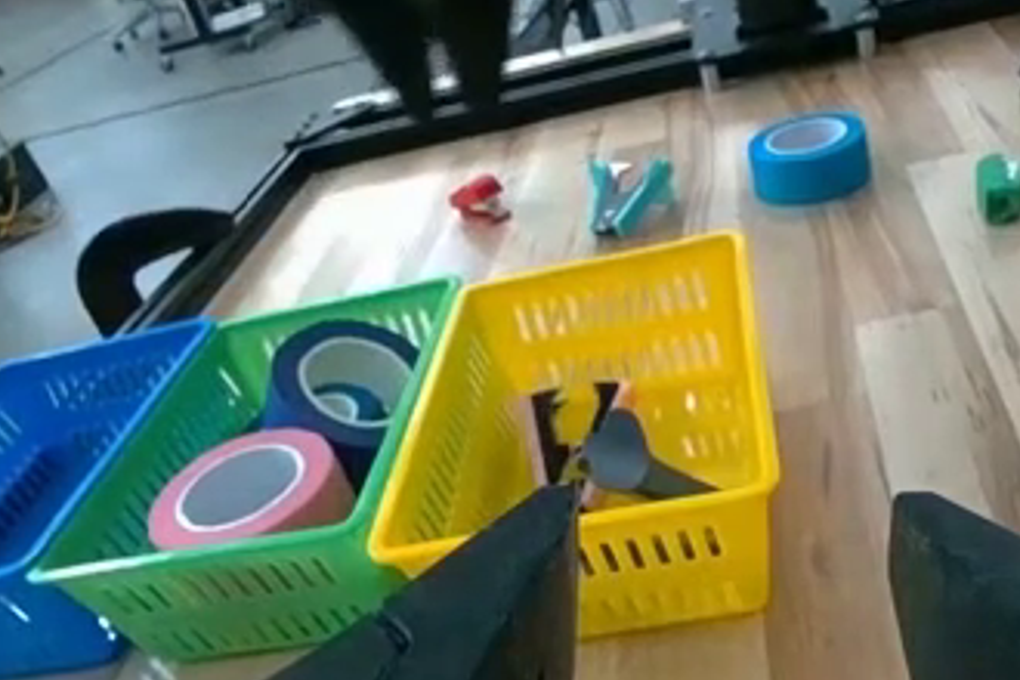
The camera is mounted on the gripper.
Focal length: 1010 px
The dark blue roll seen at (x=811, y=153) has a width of 5.8 cm.
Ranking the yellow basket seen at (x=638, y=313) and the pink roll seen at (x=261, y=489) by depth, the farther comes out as the yellow basket.
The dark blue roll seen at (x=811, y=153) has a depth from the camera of 50.6 cm.
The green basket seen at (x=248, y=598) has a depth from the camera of 30.2 cm.
